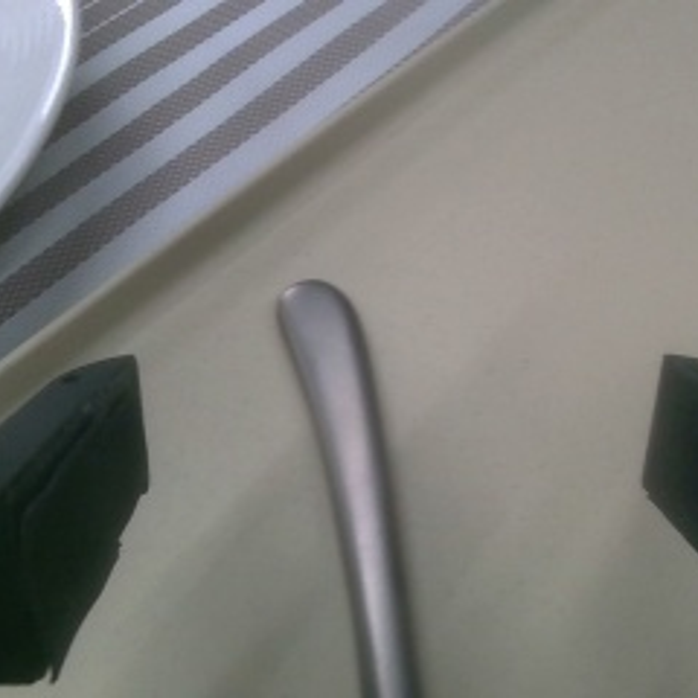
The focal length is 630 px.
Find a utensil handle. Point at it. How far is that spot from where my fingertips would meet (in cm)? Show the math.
Where the fingertips would meet: pixel (385, 391), depth ≈ 11.4 cm
Utensil handle: pixel (347, 481), depth ≈ 13.7 cm
Forward = object depth − fingertip depth = 13.7 − 11.4 = 2.3 cm
Right of the fingertips ≈ -0.6 cm
Down from the fingertips ≈ 2.1 cm
Distance = √(forward² + right² + down²) = √(2.3² + (-0.6)² + 2.1²) = 3.2 cm
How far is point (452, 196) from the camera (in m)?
0.17
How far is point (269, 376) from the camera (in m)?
0.15
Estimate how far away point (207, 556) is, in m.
0.13
